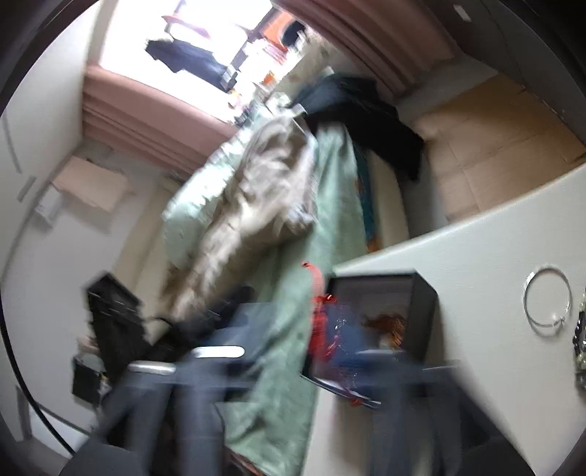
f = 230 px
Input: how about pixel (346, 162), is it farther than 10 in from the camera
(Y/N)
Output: Y
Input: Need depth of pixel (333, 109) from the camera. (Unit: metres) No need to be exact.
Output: 0.62 m
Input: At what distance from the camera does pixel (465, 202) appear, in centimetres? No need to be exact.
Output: 60 cm
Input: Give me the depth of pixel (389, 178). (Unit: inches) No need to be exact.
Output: 28 in
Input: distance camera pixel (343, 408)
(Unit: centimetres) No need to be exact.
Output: 21 cm
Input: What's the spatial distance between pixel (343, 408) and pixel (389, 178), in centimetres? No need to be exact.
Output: 72 cm
